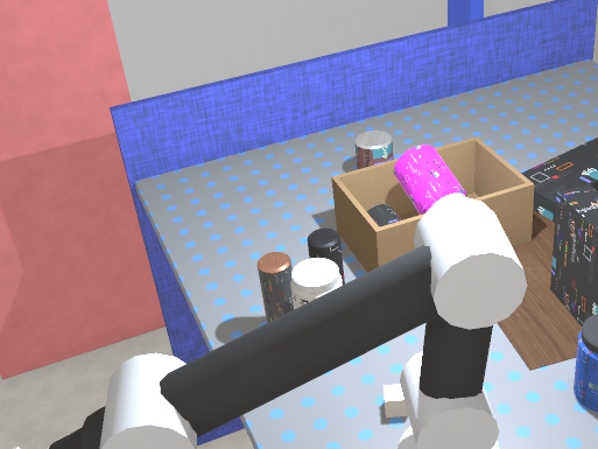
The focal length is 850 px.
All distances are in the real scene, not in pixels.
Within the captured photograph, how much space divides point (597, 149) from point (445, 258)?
917mm

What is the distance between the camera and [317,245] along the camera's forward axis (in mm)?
1353

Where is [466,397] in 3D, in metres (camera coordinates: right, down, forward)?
(0.199, 0.205, 1.004)

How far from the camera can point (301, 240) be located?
160.2cm

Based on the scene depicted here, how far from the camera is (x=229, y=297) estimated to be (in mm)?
1483

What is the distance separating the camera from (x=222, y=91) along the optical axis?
1.825 m

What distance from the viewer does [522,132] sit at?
6.090ft

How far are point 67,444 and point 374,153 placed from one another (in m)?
0.865

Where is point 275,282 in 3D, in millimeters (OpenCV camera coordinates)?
(-35, 90, 1321)

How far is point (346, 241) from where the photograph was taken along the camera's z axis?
156.9 centimetres

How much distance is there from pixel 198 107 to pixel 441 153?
54.3cm

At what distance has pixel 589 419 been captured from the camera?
1.162m

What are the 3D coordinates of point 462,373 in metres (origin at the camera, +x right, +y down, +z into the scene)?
(0.189, 0.173, 0.981)

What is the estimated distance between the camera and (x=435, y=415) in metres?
0.994

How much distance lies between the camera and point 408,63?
6.411 feet
